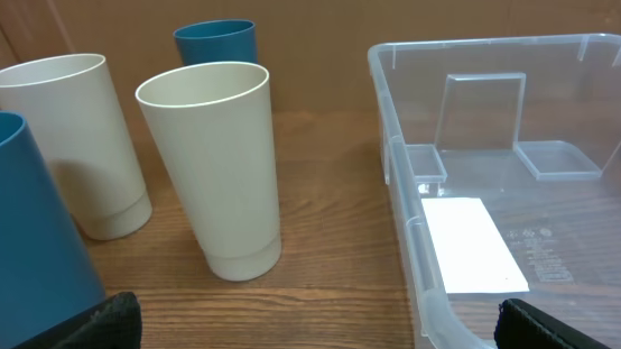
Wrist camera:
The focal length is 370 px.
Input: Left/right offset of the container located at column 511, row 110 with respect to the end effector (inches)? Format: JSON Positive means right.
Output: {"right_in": 8.8}
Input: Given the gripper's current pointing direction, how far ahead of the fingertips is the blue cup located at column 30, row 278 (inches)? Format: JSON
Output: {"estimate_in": 3.9}
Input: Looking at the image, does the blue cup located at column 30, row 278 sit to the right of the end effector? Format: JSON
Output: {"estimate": false}
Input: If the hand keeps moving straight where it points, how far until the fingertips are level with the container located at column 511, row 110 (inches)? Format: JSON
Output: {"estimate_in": 13.9}
